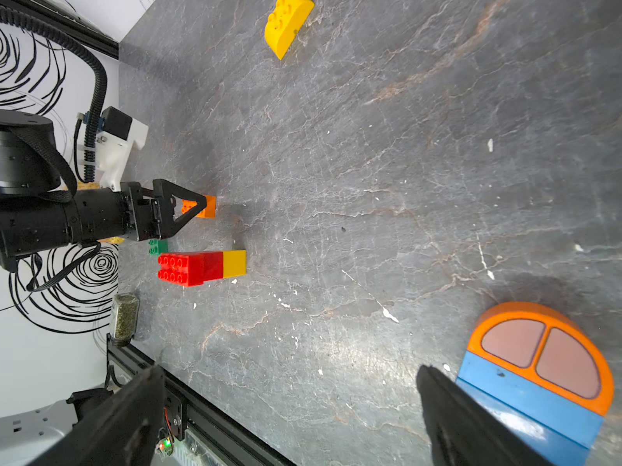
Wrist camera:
Is the point at column 184, row 440 nearer than 7 inches to the camera or not?
no
What is the Euclidean distance between the point at column 460, row 344 and the point at column 365, row 84 in inches? Digits only.
9.1
Which is the far one, the point at column 575, row 64 or the point at column 365, row 84?
point at column 365, row 84
what depth is the point at column 374, row 251 at
In inches, please. Digits only.
10.0
Work out how far the point at column 156, row 243 is from the camera's viewpoint. In inches, please. Digits only.
18.6
Need the closer of the point at column 187, row 372 and the point at column 460, row 344 to the camera.
point at column 460, row 344
Estimate, in the real 3D scene, the distance from the point at column 187, row 372 to the point at column 374, row 251. In inches, please. Digits only.
15.7
